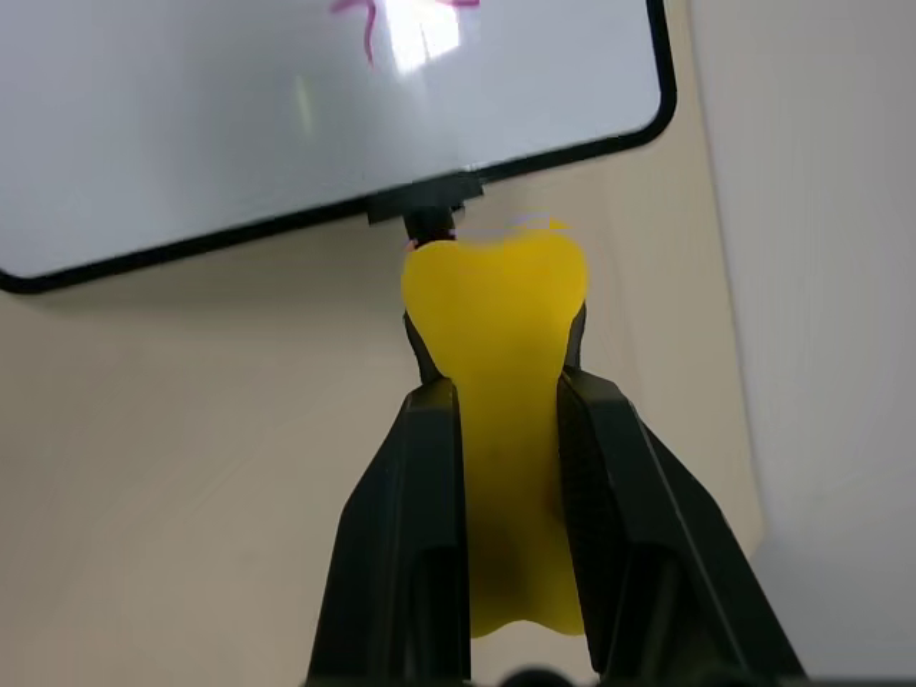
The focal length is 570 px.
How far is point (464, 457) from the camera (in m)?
0.091
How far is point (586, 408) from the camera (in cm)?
7.7
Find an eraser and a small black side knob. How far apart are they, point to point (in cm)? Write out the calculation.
Eraser: pixel (495, 371), depth ≈ 9.6 cm
Small black side knob: pixel (428, 221), depth ≈ 13.6 cm
Offset across the image ≈ 3.6 cm
Depth offset = 13.6 - 9.6 = 4.0 cm
Distance = √(offset across the image² + depth offset²) = √(3.6² + 4.0²) = 5.4 cm
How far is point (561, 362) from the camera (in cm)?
9.7
